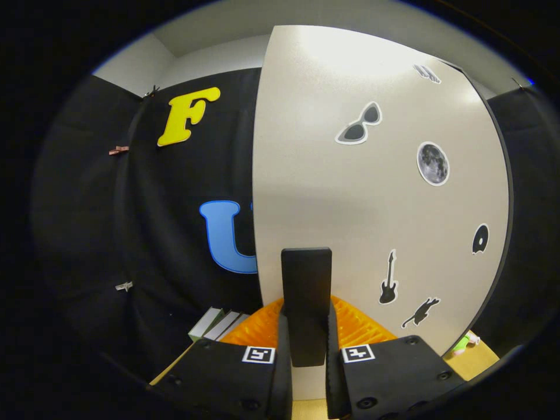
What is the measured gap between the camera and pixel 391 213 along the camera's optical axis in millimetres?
162

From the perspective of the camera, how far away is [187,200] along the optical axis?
0.704 m

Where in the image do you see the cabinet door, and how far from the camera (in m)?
(352,192), 0.165 m

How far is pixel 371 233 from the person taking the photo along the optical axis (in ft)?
0.538

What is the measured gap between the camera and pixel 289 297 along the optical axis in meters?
0.121

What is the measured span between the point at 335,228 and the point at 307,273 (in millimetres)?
62

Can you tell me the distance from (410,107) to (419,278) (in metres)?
0.236

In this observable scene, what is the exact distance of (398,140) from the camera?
16.0cm

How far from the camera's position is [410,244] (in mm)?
161

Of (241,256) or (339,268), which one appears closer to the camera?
(339,268)

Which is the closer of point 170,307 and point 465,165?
point 465,165

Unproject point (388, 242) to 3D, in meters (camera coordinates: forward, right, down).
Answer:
(0.163, 0.105, 0.037)

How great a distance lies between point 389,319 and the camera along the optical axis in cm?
16.1

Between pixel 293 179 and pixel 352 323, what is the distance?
0.142m

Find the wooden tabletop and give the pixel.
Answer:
(482, 357)

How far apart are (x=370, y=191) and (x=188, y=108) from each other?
3.087 ft

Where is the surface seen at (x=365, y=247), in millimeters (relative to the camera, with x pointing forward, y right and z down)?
(164, 80, 41)

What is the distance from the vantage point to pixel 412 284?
0.161 m
